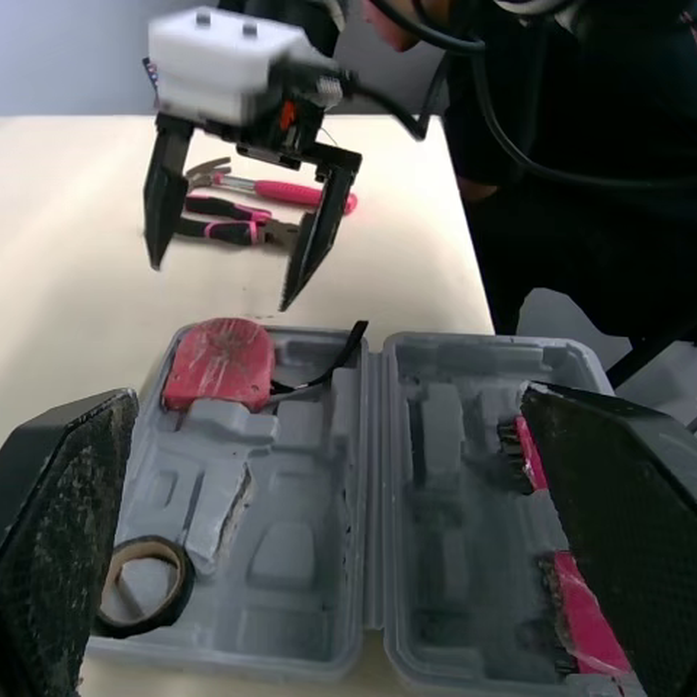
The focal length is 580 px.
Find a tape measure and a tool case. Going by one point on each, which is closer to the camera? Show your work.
Tape measure: at (219, 362), depth ≈ 31.1 cm
Tool case: at (452, 478), depth ≈ 25.4 cm
Comparison: 25.4 < 31.1
Closer: tool case
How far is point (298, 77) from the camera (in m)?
0.226
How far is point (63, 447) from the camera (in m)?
0.071
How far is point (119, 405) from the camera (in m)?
0.094
